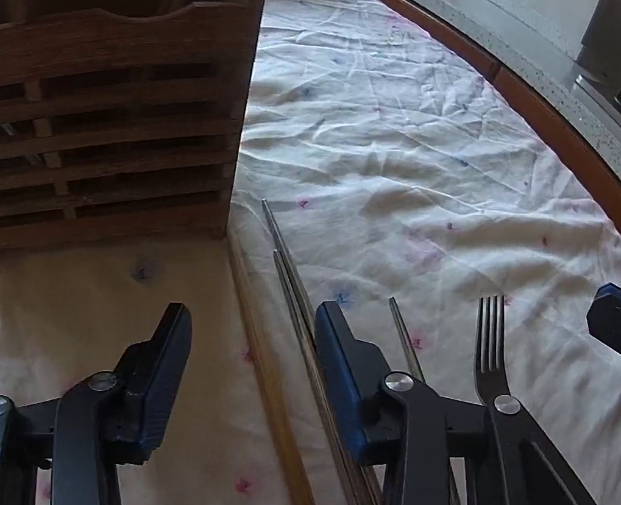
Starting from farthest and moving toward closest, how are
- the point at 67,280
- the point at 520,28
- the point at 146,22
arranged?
the point at 520,28
the point at 67,280
the point at 146,22

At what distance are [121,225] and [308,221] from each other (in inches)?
3.83

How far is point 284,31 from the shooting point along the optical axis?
13.63 inches

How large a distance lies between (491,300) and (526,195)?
0.445 ft

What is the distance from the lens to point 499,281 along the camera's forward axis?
0.21 m

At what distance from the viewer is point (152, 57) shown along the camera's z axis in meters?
0.10

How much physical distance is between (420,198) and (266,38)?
22.4 centimetres

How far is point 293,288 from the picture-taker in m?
0.18

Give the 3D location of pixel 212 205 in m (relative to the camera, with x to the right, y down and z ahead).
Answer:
(-0.044, -0.021, 0.164)

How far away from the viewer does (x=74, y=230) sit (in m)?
0.14

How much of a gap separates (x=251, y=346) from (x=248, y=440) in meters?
0.04

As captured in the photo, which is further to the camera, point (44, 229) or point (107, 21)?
point (44, 229)

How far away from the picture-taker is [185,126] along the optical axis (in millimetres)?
122

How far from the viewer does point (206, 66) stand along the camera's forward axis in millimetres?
107

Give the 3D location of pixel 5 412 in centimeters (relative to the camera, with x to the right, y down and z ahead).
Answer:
(-6.5, 3.9, 5.7)

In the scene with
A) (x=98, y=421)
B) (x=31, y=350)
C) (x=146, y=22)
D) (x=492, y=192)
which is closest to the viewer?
(x=98, y=421)

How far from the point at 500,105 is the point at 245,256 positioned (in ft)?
1.15

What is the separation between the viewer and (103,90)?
0.10 meters

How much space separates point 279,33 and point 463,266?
0.29m

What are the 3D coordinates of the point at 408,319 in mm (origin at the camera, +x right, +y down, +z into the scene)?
(50, 34, 184)

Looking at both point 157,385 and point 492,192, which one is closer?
point 157,385

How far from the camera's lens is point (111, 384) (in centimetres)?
7.5
